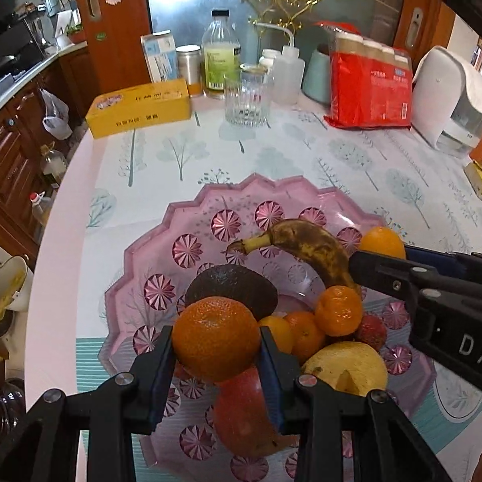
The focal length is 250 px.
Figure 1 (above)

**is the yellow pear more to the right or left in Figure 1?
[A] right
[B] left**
A

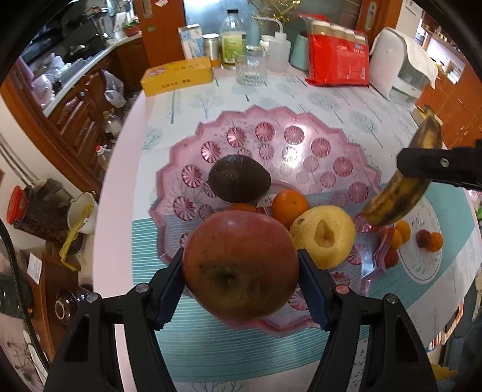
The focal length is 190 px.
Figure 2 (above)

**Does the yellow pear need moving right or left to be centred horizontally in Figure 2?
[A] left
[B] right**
A

